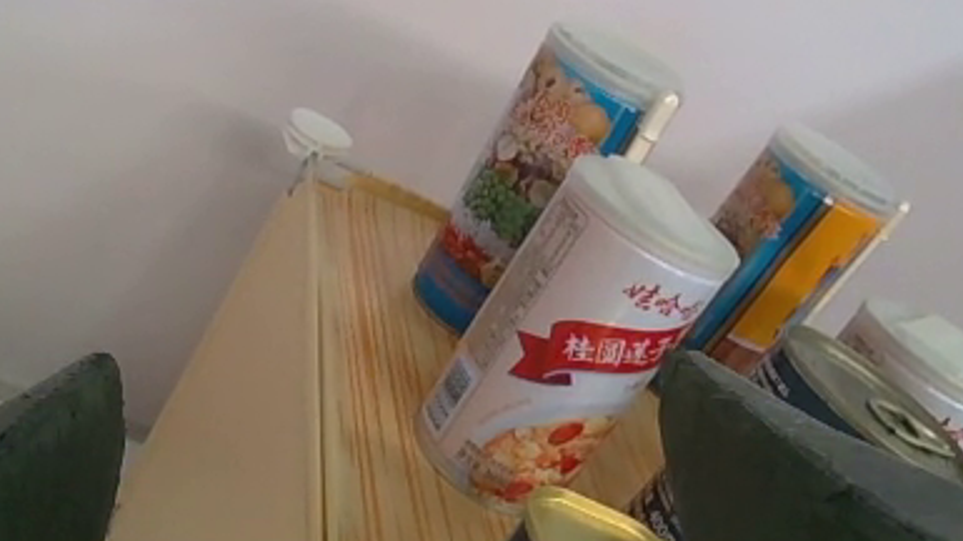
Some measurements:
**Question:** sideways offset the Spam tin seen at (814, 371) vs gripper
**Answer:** Right by 13.4 cm.

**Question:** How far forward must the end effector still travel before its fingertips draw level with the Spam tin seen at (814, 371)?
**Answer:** 8.8 cm.

